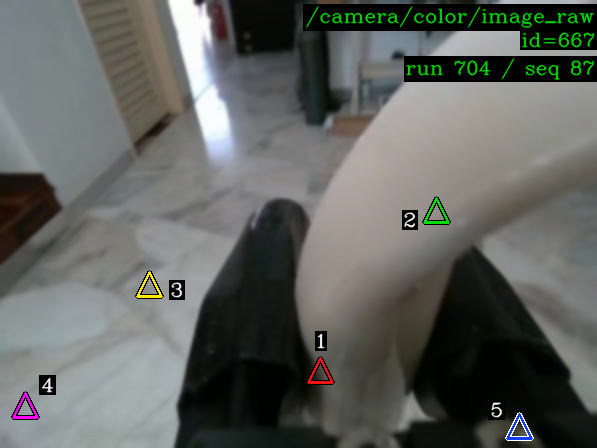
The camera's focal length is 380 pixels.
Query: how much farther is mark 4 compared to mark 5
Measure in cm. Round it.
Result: Approximately 82 cm.
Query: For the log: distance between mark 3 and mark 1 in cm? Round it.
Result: Approximately 122 cm.
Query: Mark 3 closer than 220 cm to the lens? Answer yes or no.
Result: Yes.
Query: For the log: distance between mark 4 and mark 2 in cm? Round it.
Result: Approximately 116 cm.
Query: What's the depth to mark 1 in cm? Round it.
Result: Approximately 6 cm.
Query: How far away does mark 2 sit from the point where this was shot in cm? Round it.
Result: Approximately 6 cm.
